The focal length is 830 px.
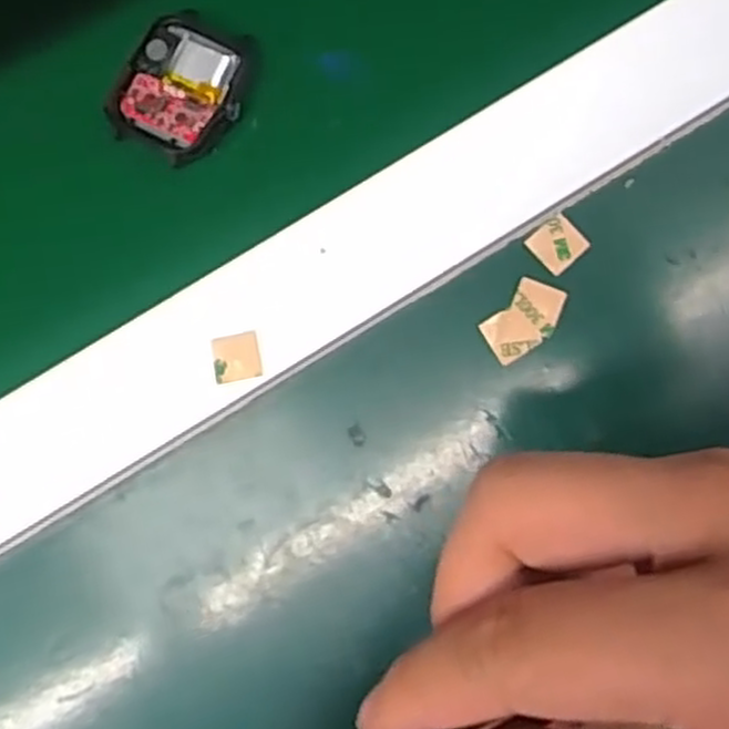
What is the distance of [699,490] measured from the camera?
0.498ft

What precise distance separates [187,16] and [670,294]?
28.0 centimetres

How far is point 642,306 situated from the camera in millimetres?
441

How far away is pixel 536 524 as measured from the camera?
0.160 meters

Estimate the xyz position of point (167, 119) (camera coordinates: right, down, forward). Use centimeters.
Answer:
(-6.1, -8.2, 27.9)

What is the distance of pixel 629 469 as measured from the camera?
0.520 ft

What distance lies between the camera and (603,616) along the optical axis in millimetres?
142

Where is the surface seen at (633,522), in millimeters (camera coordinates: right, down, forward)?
(51, 29, 154)

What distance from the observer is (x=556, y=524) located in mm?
159

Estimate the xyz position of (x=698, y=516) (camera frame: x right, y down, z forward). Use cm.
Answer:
(6.2, 2.7, 14.9)

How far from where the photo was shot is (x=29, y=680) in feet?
2.883

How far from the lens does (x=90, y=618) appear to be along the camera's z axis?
35.43 inches

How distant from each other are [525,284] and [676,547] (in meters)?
0.123

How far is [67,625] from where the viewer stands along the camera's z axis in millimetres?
890
